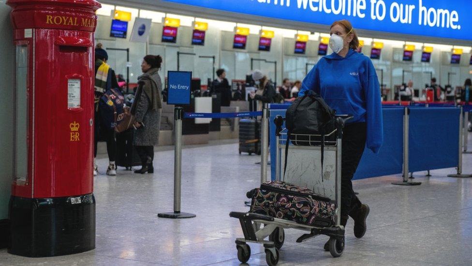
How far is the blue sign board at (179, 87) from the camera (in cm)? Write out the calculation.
Opposite edges: (179, 70), (179, 105)
Actual span ≈ 34.0 cm
Apparent span = 105 - 70 = 35 px
Focal length ≈ 710 px
Depth = focal length · actual span / apparent span = 710 · 34.0 / 35 = 689.7 cm
